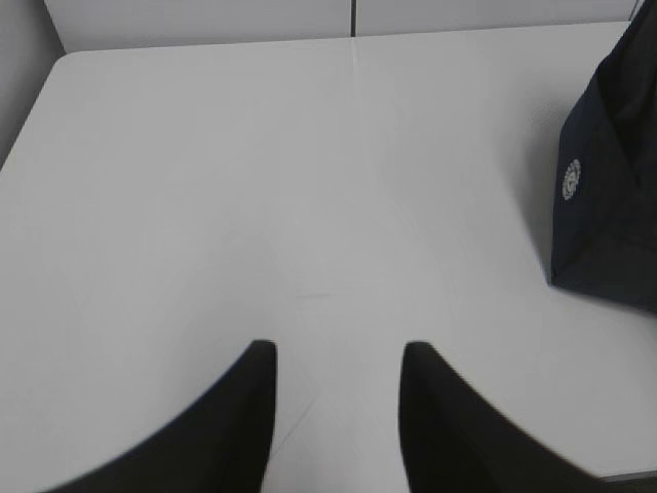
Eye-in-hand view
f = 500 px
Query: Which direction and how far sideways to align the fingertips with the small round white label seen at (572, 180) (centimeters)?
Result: Right 19.6 centimeters
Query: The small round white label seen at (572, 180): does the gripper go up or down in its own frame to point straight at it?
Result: Down
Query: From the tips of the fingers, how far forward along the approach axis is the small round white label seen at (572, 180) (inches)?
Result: Roughly 12.1 inches
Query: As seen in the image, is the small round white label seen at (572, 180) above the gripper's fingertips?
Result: Yes
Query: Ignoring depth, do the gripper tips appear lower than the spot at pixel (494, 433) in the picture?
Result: No
